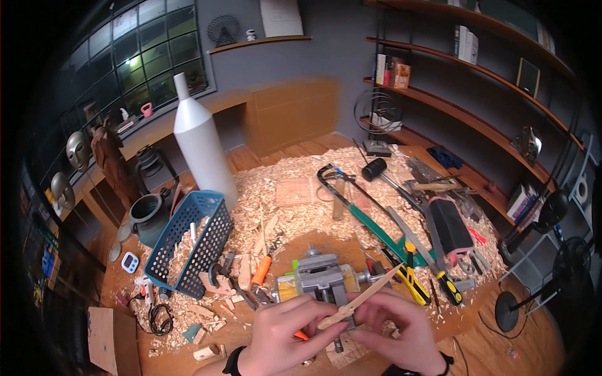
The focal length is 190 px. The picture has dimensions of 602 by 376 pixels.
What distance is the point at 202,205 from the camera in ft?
1.694

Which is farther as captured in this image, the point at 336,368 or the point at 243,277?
the point at 243,277

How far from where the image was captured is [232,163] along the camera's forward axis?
206.2 cm

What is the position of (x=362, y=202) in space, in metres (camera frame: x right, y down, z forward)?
(0.147, -0.022, 0.572)

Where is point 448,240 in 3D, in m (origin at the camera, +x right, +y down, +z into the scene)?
(0.380, 0.087, 0.442)

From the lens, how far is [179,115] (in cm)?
34.1

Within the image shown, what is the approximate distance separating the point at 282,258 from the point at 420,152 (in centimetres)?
83.3

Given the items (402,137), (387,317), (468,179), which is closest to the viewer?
(387,317)

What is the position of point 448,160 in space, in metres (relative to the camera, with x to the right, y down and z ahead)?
(0.943, -0.340, 1.081)

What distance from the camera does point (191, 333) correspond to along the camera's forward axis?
329 millimetres

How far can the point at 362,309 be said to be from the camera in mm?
199

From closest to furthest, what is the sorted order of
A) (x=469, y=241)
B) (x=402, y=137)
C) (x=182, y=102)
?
(x=182, y=102), (x=469, y=241), (x=402, y=137)

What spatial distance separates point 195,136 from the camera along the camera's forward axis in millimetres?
387

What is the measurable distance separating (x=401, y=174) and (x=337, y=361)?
65.1cm

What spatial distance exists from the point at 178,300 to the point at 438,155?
1587 mm

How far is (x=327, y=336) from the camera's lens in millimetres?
177

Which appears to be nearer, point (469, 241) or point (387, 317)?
point (387, 317)

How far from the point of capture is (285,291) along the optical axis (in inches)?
15.03

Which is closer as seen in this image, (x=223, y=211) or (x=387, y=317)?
(x=387, y=317)

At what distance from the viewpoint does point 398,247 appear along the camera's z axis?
466 millimetres

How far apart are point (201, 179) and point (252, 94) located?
1.588m

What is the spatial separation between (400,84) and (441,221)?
1216mm

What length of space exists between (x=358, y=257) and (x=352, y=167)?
372 millimetres
